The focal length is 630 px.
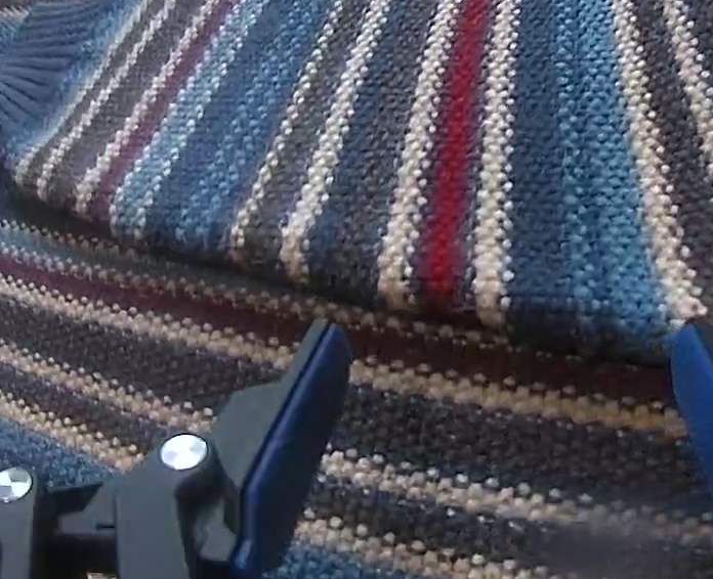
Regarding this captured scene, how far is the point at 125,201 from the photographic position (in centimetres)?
20.2

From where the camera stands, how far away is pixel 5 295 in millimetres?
221

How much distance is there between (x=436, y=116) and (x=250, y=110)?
0.225ft

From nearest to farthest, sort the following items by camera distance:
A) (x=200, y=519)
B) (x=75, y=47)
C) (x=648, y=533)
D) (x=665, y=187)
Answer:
(x=200, y=519) < (x=648, y=533) < (x=665, y=187) < (x=75, y=47)

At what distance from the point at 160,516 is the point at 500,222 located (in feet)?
0.380

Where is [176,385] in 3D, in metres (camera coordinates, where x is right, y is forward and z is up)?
(-0.054, 0.183, -0.029)

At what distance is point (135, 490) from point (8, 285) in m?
0.180

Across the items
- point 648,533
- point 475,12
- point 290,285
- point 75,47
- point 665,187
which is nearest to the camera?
point 648,533

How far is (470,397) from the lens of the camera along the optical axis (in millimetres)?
155

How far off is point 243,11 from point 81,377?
0.157 metres

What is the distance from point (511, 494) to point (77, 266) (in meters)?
0.164

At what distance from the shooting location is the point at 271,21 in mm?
236

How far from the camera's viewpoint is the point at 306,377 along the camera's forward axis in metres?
0.107

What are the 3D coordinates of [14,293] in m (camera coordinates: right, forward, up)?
(-0.133, 0.218, -0.007)

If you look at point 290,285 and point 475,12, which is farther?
point 475,12

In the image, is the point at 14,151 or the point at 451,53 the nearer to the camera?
the point at 451,53

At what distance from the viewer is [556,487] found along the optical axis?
13.9 centimetres

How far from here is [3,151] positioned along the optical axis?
24.4cm

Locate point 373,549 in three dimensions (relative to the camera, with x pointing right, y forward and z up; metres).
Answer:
(0.001, 0.148, -0.065)

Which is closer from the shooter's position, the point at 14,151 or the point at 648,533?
the point at 648,533

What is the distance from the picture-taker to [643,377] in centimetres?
14.2

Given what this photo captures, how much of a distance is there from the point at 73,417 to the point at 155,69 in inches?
5.52

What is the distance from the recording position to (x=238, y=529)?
7.7 cm
